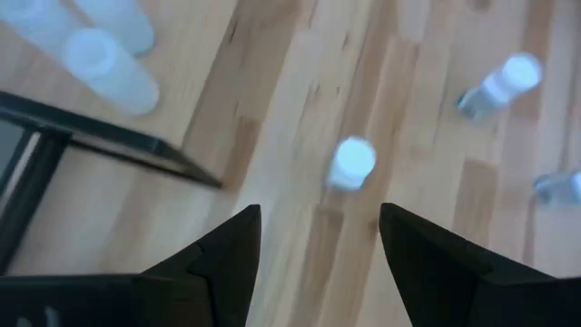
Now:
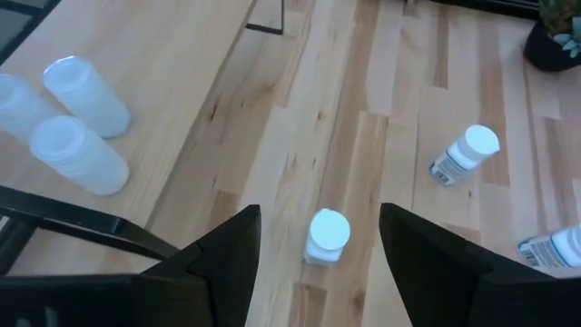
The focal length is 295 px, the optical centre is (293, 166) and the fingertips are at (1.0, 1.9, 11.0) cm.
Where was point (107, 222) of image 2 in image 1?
[147, 142]
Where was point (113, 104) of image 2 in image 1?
[136, 16]
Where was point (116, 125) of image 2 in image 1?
[142, 41]
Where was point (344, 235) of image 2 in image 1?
[368, 166]
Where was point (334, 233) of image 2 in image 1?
[358, 163]
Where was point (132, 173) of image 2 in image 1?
[163, 94]
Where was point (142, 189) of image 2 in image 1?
[173, 111]
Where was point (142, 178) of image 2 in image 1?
[173, 100]
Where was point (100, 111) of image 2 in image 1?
[124, 23]
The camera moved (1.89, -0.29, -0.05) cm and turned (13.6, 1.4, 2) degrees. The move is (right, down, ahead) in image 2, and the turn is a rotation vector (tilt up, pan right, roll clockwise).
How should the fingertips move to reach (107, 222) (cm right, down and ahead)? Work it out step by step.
Same point in image 1: (147, 142)
Lens distortion: small
With the camera's turn undone = (147, 142) rotated by (-13.6, -1.4, -2) degrees = (137, 218)
Shift in x = 137 − 107 = 30 px
Pixels from centre = 137 − 293 = -156 px
Depth = (focal length × move right − pixels from centre × move ahead) ÷ shift = (295 × 1.89 − (-156) × (-0.05)) ÷ 30 = (557.55 − 7.8) ÷ 30 = 549.75 ÷ 30 = 18.3 cm
Right of the camera = (x − centre x) × depth ÷ focal length = (107 − 293) × 18.3 ÷ 295 = -11.5 cm
Down from the camera = (y − centre y) × depth ÷ focal length = (222 − 166) × 18.3 ÷ 295 = 3.5 cm
From the fingertips = (right, down, depth) − fingertips = (-11.5, 3.5, 18.3) − (1.0, 1.9, 11.0) = (-12.5, 1.6, 7.3) cm
Is that point where the fingertips would close? no
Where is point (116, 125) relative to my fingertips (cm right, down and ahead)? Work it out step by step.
Same point in image 1: (142, 41)
Lens distortion: small
With the camera's turn undone = (142, 41) rotated by (-13.6, -1.4, -2) degrees = (140, 121)
Shift in x = 140 − 116 = 24 px
Pixels from centre = 140 − 293 = -153 px
Depth = (focal length × move right − pixels from centre × move ahead) ÷ shift = (295 × 1.89 − (-153) × (-0.05)) ÷ 24 = (557.55 − 7.65) ÷ 24 = 549.9 ÷ 24 = 22.9 cm
Right of the camera = (x − centre x) × depth ÷ focal length = (116 − 293) × 22.9 ÷ 295 = -13.7 cm
Down from the camera = (y − centre y) × depth ÷ focal length = (125 − 166) × 22.9 ÷ 295 = -3.2 cm
From the fingertips = (right, down, depth) − fingertips = (-13.7, -3.2, 22.9) − (1.0, 1.9, 11.0) = (-14.7, -5.1, 11.9) cm
Is that point where the fingertips would close? no
